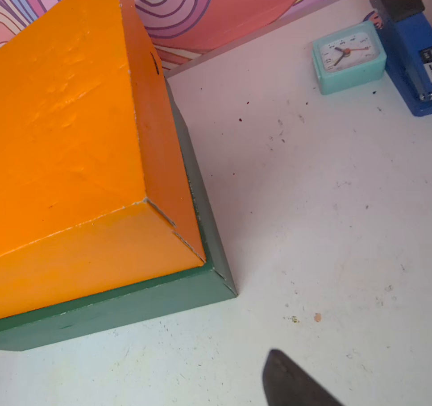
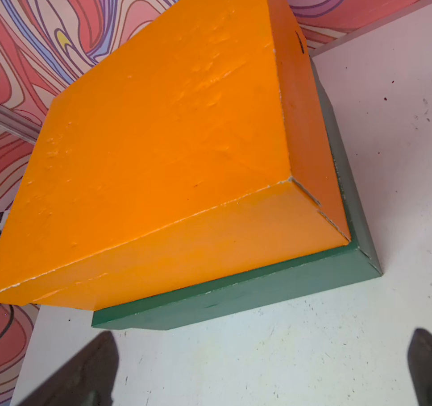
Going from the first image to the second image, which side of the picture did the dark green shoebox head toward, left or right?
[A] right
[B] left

[A]

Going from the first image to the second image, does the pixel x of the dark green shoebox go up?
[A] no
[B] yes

[B]

